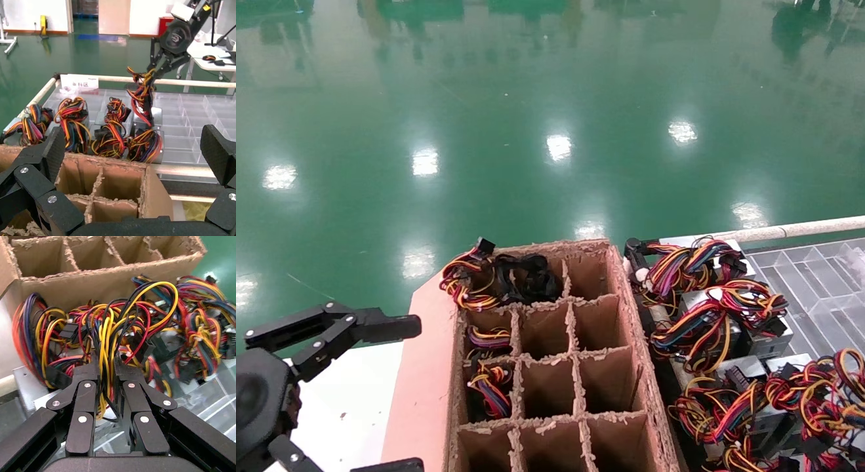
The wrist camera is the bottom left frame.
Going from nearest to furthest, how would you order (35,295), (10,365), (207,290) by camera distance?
(35,295) → (207,290) → (10,365)

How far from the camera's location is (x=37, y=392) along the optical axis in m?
0.292

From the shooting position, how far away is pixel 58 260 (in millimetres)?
392

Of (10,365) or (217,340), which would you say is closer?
(217,340)

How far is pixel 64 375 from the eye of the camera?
0.275 m

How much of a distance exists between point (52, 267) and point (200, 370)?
0.329m

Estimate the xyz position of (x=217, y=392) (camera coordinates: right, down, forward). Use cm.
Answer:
(26.7, 10.4, 61.9)

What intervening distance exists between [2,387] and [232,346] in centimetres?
42.9

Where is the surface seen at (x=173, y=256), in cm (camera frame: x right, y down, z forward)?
(12.7, -22.5, 51.4)

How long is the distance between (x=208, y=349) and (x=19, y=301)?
300 millimetres

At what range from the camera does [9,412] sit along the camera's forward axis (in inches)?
15.14

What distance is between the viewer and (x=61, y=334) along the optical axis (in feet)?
0.952

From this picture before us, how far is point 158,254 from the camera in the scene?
440 millimetres

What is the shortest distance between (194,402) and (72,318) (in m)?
0.415

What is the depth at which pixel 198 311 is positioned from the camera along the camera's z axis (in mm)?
349

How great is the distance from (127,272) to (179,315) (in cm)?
11.6

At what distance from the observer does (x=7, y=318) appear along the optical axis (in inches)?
20.69

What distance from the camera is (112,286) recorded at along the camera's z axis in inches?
15.39

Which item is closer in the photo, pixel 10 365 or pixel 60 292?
pixel 60 292

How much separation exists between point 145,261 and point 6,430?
17.42 inches

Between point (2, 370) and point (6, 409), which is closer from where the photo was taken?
point (6, 409)

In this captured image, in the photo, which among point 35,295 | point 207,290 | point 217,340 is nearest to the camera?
point 35,295

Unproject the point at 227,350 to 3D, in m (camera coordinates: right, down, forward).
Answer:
(0.209, -0.007, 0.443)
